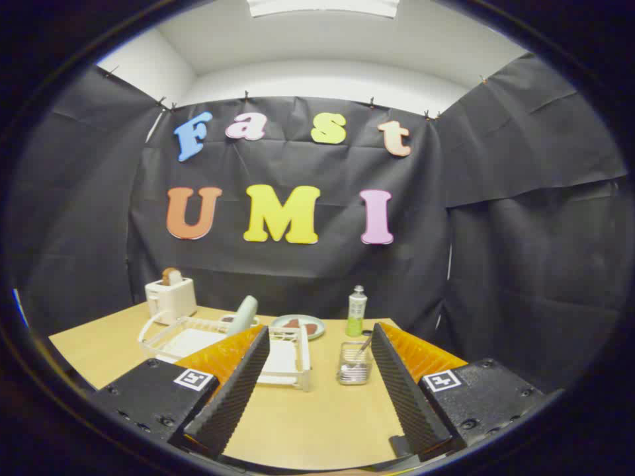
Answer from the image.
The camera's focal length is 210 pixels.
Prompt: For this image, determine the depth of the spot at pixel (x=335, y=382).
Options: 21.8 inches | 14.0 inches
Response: 14.0 inches

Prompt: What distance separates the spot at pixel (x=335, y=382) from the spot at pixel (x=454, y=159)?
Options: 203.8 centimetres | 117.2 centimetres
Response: 117.2 centimetres

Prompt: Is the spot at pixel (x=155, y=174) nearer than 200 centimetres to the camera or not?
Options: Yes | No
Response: Yes

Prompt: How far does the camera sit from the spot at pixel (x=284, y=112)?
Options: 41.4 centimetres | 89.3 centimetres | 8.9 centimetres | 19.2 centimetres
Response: 89.3 centimetres

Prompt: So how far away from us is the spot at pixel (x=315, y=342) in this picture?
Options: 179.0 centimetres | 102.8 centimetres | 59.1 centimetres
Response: 59.1 centimetres

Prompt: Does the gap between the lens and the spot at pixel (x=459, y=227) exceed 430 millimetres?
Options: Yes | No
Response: Yes

